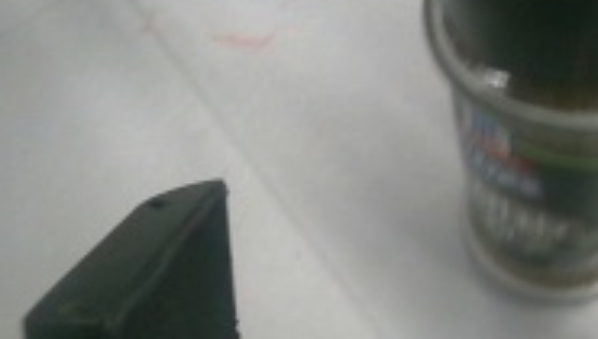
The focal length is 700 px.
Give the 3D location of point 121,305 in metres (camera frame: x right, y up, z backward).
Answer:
(-0.017, -0.013, -0.071)

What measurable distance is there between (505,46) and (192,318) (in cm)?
5.0

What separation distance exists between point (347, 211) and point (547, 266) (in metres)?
0.055

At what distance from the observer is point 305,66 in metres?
0.201

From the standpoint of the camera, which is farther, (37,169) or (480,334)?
(37,169)

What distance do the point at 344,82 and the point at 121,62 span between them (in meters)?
0.070

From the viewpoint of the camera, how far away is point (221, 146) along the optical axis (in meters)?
0.194

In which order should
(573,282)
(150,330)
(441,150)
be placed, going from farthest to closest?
(441,150)
(573,282)
(150,330)

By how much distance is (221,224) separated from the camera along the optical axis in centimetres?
9.5

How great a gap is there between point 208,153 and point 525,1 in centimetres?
13.1

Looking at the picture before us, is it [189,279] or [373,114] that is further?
[373,114]

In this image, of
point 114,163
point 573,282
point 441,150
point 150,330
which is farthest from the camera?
point 114,163

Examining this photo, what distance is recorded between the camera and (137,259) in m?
0.079

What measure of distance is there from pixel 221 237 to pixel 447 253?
3.16 inches

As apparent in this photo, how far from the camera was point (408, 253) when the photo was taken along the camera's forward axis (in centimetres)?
16.4

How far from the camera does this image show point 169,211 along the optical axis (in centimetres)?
9.0

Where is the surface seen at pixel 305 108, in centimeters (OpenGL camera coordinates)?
(0.3, 1.7, -19.3)

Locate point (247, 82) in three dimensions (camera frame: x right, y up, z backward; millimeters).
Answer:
(-14, 24, -203)

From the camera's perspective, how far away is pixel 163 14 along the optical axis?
0.225 meters

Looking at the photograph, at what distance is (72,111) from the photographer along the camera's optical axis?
215 millimetres

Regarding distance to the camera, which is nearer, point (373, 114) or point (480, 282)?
point (480, 282)

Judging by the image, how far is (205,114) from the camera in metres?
0.201
